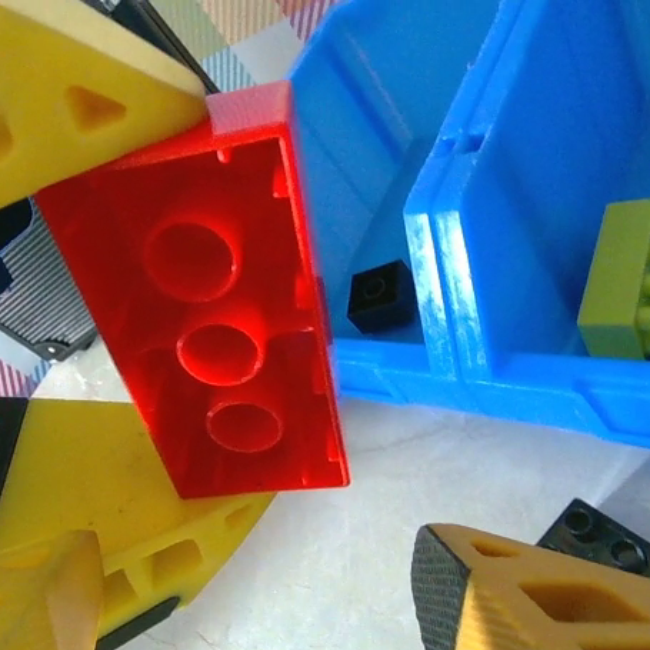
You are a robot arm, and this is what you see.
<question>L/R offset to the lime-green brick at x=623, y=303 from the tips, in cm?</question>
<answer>14.0 centimeters to the right or so.</answer>
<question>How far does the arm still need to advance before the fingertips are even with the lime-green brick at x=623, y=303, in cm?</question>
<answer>It's 13.1 centimeters.</answer>
